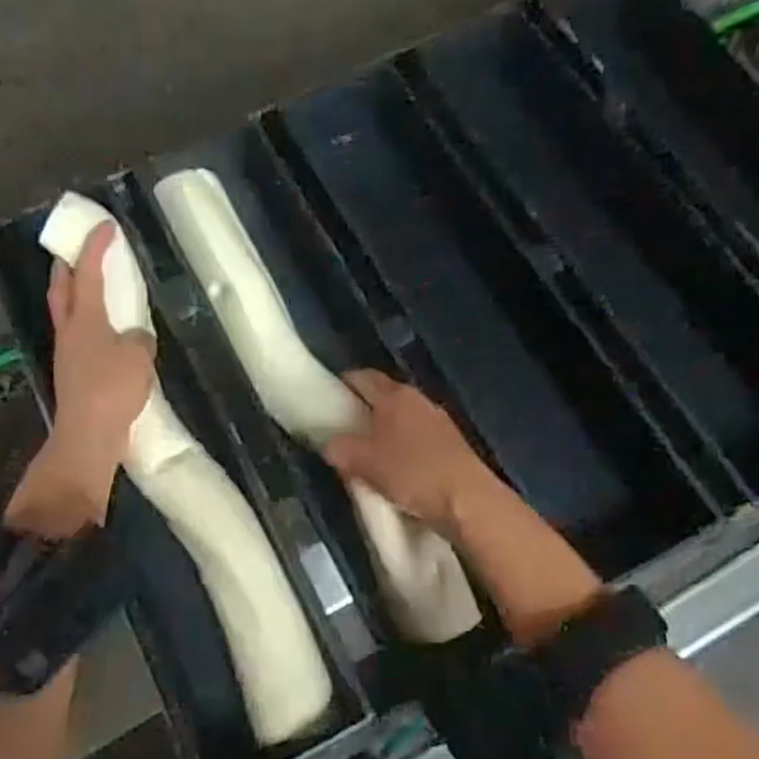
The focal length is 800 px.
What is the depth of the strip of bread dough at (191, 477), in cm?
47.8
